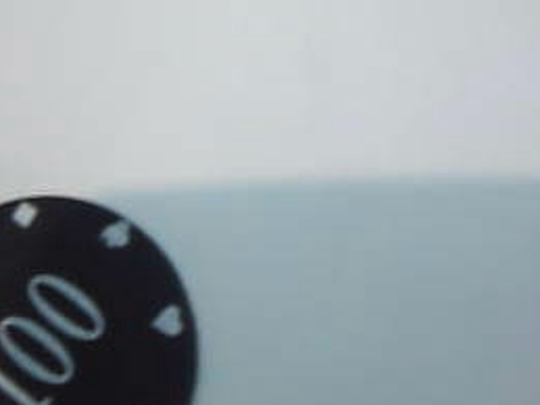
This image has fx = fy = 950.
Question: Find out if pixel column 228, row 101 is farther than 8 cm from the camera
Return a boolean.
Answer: True

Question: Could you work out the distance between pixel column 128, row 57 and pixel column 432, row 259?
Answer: Around 4.6 cm.

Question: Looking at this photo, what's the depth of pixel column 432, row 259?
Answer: Around 11.1 cm.

